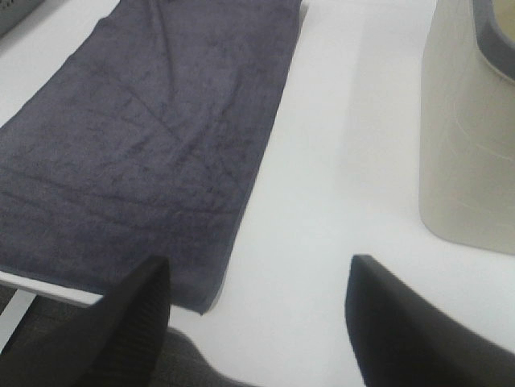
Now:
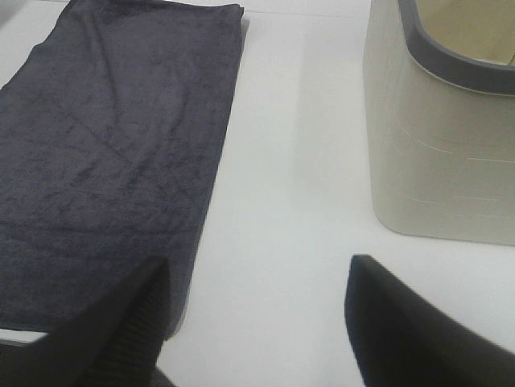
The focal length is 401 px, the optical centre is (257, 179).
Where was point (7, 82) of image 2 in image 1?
[73, 53]
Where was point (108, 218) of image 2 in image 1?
[156, 191]
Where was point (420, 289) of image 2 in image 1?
[461, 296]
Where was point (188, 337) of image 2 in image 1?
[222, 313]
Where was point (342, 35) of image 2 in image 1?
[404, 27]
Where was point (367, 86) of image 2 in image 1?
[426, 82]
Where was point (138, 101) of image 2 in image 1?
[192, 81]
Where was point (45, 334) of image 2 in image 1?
[91, 293]
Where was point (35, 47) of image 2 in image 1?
[100, 20]
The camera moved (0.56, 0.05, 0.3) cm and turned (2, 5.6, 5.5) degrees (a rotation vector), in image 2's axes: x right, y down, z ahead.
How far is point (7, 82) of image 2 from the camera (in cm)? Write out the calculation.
Match in image 1: (73, 53)
Lens distortion: small
Corrected for the turn = (73, 53) rotated by (-2, -5.6, -5.5) degrees = (14, 83)
Shift in x = 14 - 7 = 7 px, too small to triangulate
Estimated depth ≈ 55.5 cm
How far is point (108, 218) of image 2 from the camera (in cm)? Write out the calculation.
Match in image 1: (156, 191)
Lens distortion: small
Corrected for the turn = (156, 191) rotated by (-2, -5.6, -5.5) degrees = (115, 217)
Shift in x = 115 - 108 = 7 px, too small to triangulate
Estimated depth ≈ 41.3 cm
